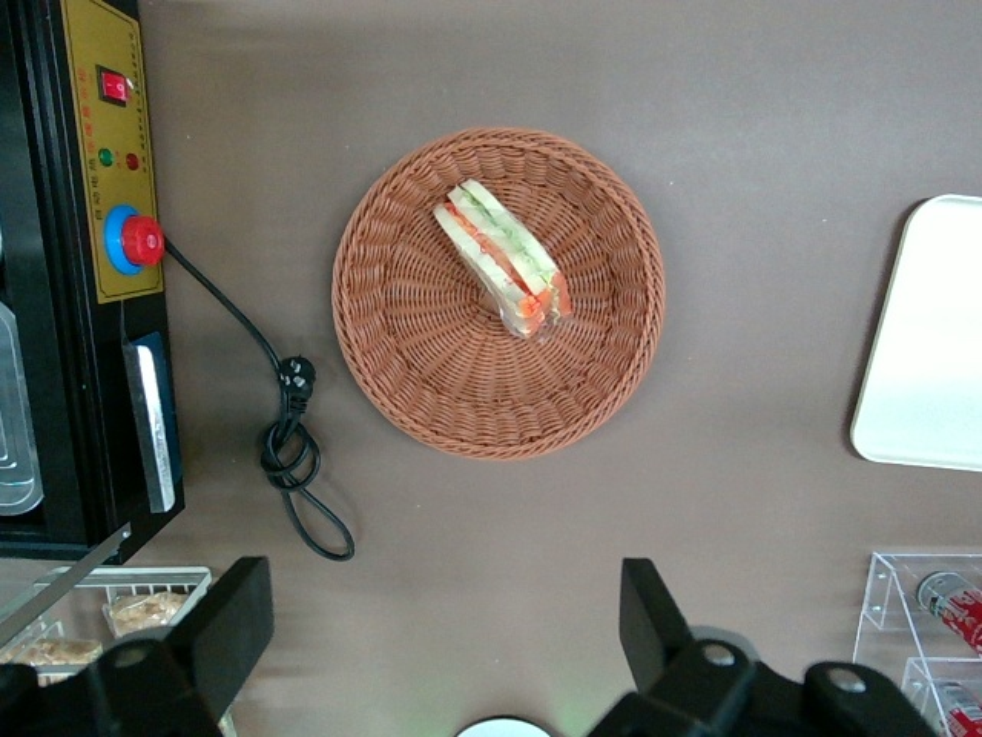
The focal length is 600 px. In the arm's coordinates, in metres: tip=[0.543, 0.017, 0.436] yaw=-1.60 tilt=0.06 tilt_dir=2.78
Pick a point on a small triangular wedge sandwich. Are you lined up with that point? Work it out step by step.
Small triangular wedge sandwich: pixel (502, 258)
Spot straight below the gripper: (487, 336)
Error right in the image ≈ 0.014 m
Error up in the image ≈ 0.075 m
Image right, in the arm's axes = (cos(yaw), sin(yaw)) = (cos(-1.60), sin(-1.60)) = (-0.029, -1.000)
Image up, in the arm's axes = (-sin(yaw), cos(yaw)) = (1.000, -0.029)
Move = error right · image right + error up · image up = 0.014 · (-0.029, -1.000) + 0.075 · (1.000, -0.029) = (0.075, -0.016) m
Target = tip + move = (0.543, 0.017) + (0.075, -0.016) = (0.618, 0.001) m
Length of the move = √(0.075² + (-0.016)²) = 0.077 m
Lined up (within 0.02 m)? 0.077 ≥ 0.02, so no
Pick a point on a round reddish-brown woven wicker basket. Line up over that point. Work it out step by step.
Round reddish-brown woven wicker basket: pixel (401, 332)
Spot straight below the gripper: (487, 336)
Error right in the image ≈ -0.083 m
Error up in the image ≈ 0.005 m
Image right, in the arm's axes = (cos(yaw), sin(yaw)) = (cos(-1.60), sin(-1.60)) = (-0.029, -1.000)
Image up, in the arm's axes = (-sin(yaw), cos(yaw)) = (1.000, -0.029)
Move = error right · image right + error up · image up = -0.083 · (-0.029, -1.000) + 0.005 · (1.000, -0.029) = (0.007, 0.083) m
Target = tip + move = (0.543, 0.017) + (0.007, 0.083) = (0.550, 0.100) m
Length of the move = √(0.007² + 0.083²) = 0.083 m
Lined up before the move (within 0.02 m)? 0.083 ≥ 0.02, so no
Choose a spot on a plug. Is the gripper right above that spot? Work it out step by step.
Plug: pixel (298, 376)
Spot straight below the gripper: (487, 336)
Error right in the image ≈ -0.182 m
Error up in the image ≈ -0.036 m
Image right, in the arm's axes = (cos(yaw), sin(yaw)) = (cos(-1.60), sin(-1.60)) = (-0.029, -1.000)
Image up, in the arm's axes = (-sin(yaw), cos(yaw)) = (1.000, -0.029)
Move = error right · image right + error up · image up = -0.182 · (-0.029, -1.000) + (-0.036) · (1.000, -0.029) = (-0.031, 0.183) m
Target = tip + move = (0.543, 0.017) + (-0.031, 0.183) = (0.512, 0.200) m
Length of the move = √((-0.031)² + 0.183²) = 0.186 m
Lined up (within 0.02 m)? 0.186 ≥ 0.02, so no
